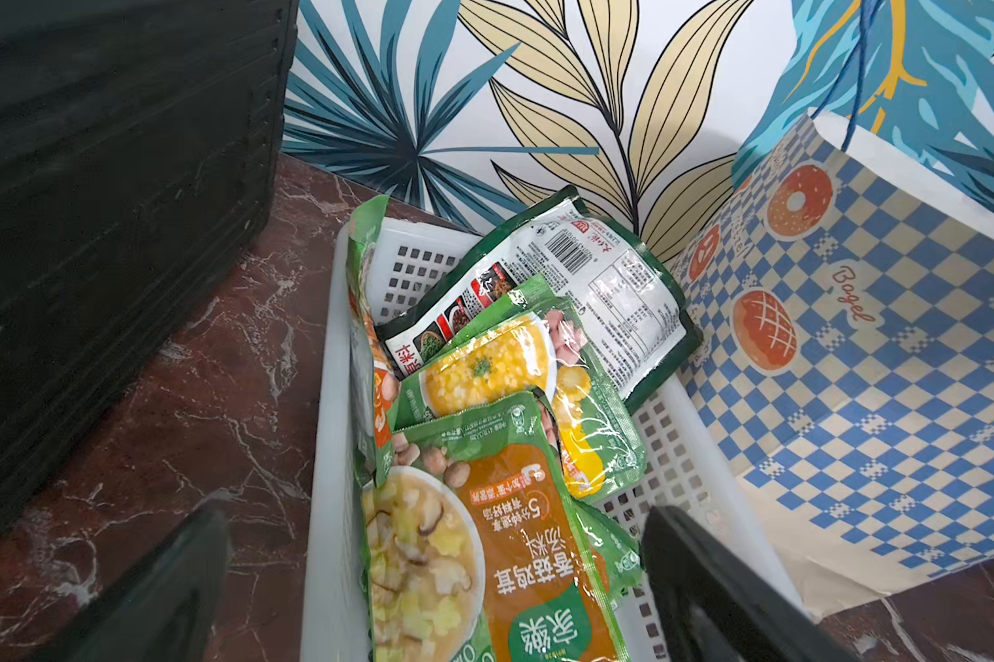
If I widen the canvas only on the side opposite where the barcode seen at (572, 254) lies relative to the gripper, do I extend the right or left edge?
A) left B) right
A
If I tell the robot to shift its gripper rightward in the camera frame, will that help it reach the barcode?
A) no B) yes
B
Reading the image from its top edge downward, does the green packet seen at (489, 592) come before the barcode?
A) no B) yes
A
